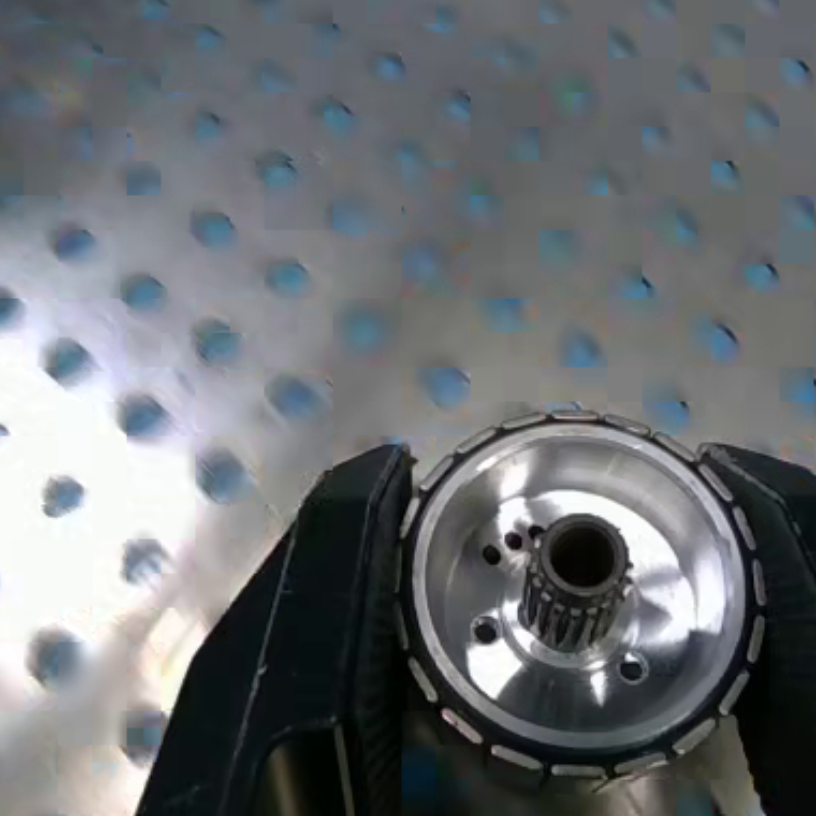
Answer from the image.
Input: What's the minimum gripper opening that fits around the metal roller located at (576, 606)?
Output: 3.4 cm
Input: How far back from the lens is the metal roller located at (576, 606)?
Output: 8.0 cm
